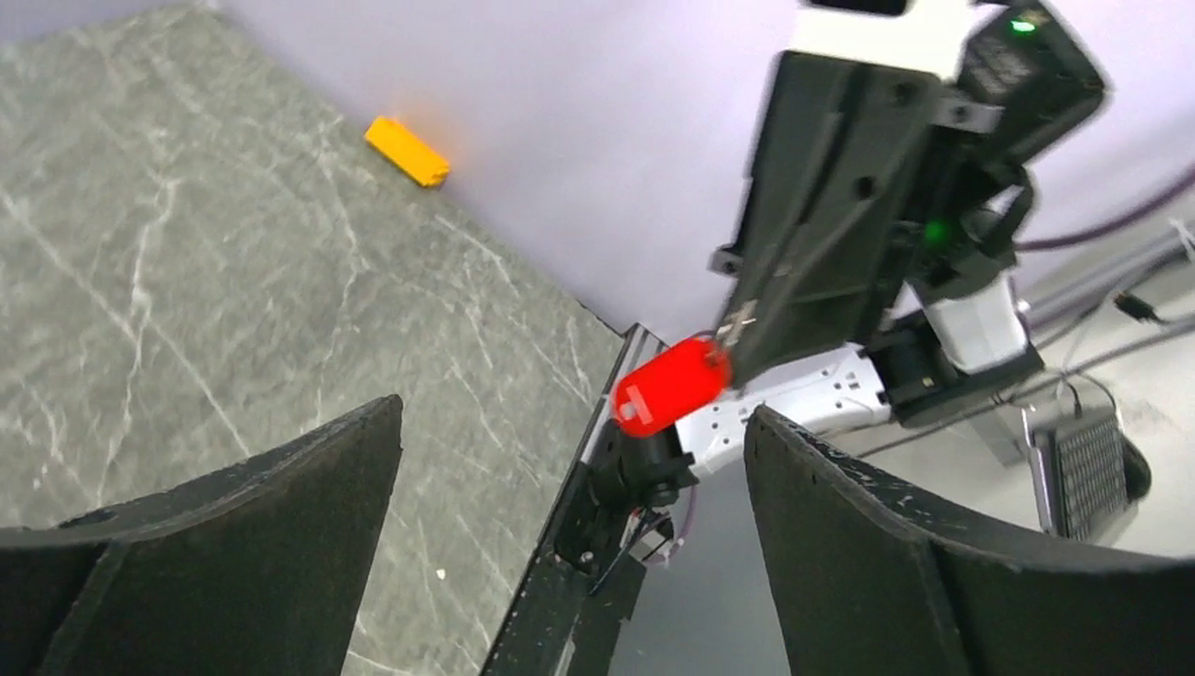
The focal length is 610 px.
Taking its longest dimension, the red tag measures about 4.4 cm.
The estimated width of the red tag is 2.1 cm.
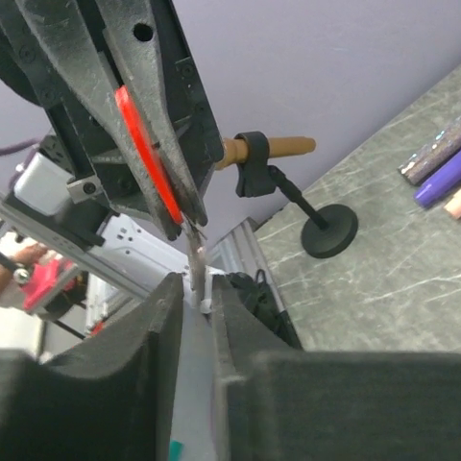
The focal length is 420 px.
The estimated width of the black round-based stand at (330, 228) is 10.6 cm.
